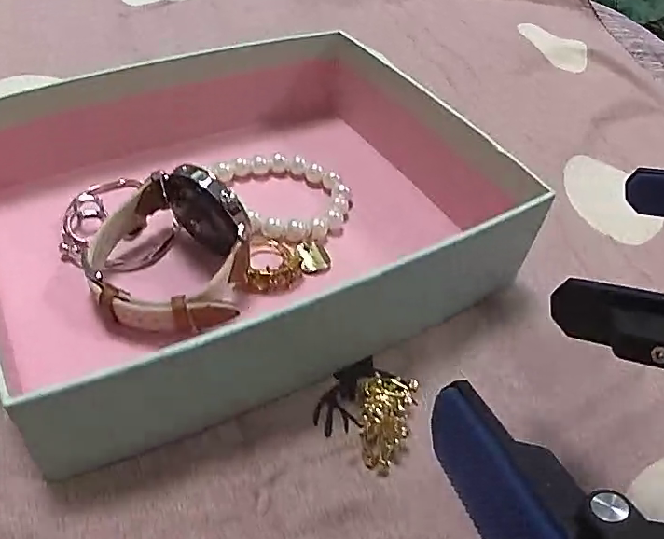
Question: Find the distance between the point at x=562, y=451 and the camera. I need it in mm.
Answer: The point at x=562, y=451 appears at a camera distance of 184mm.

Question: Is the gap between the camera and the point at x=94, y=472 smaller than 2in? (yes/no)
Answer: No.

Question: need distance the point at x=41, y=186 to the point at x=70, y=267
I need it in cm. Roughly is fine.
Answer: Straight-line distance, the point at x=41, y=186 to the point at x=70, y=267: 5cm.

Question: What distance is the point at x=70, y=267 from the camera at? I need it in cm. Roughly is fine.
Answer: The depth of the point at x=70, y=267 is 21cm.

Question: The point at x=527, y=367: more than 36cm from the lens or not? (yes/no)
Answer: No.

